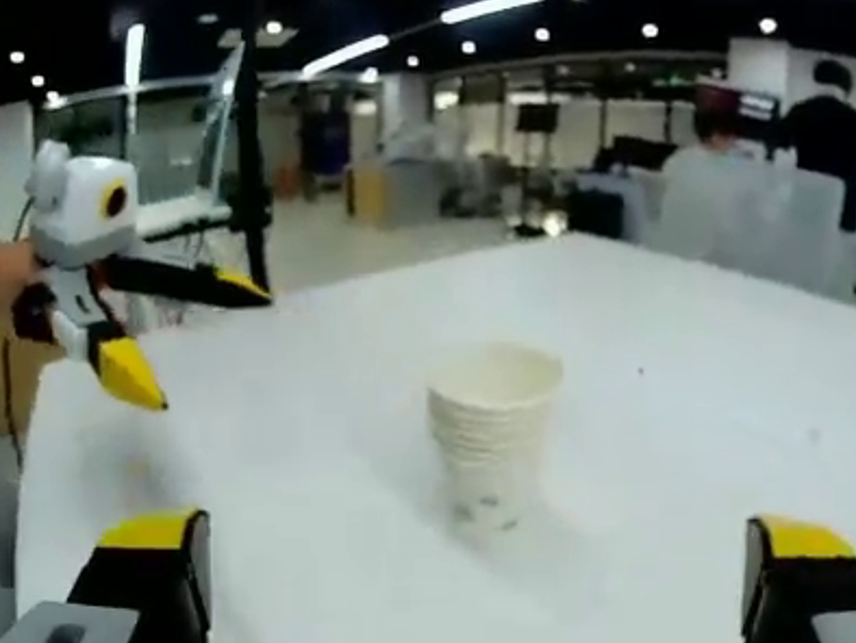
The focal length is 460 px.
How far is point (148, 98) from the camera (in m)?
4.348
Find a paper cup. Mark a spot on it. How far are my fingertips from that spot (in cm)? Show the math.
Where the fingertips would meet: at (509, 505), depth ≈ 12.8 cm
Paper cup: at (489, 461), depth ≈ 23.4 cm
Ahead = object depth - fingertip depth = 23.4 - 12.8 = 10.6 cm
Right of the fingertips ≈ -0.1 cm
Down from the fingertips ≈ 2.0 cm
Total distance = √(ahead² + right² + down²) = √(10.6² + (-0.1)² + 2.0²) = 10.8 cm
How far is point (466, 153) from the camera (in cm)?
529.1
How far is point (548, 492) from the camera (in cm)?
30.5
